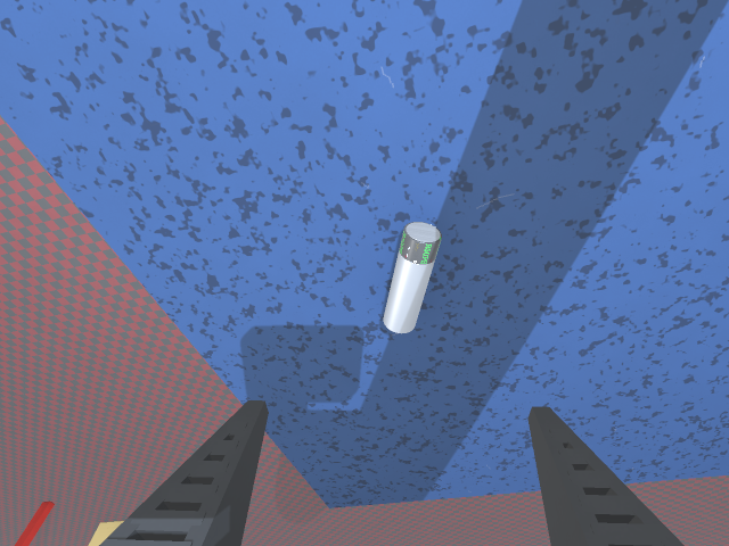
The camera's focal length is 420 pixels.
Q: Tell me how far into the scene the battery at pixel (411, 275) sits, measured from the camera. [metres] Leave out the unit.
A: 0.229
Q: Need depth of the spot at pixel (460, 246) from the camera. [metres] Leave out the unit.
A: 0.239
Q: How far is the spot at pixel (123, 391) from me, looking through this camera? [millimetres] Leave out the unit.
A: 1437
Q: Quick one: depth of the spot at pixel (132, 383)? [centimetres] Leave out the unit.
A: 140.5
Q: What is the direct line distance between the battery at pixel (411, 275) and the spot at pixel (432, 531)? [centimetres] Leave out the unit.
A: 220.7
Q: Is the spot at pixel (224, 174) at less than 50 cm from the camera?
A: Yes.
